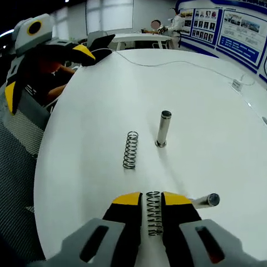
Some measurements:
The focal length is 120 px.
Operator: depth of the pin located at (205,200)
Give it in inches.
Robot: about 2.7 in
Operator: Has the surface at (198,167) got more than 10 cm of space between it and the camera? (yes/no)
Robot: yes
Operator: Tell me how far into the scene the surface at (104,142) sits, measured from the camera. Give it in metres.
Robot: about 0.174 m
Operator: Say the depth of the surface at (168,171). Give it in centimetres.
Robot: about 14.0 cm
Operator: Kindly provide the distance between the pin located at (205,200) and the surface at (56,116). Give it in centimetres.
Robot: about 30.1 cm
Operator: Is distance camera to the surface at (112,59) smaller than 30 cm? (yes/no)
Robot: no
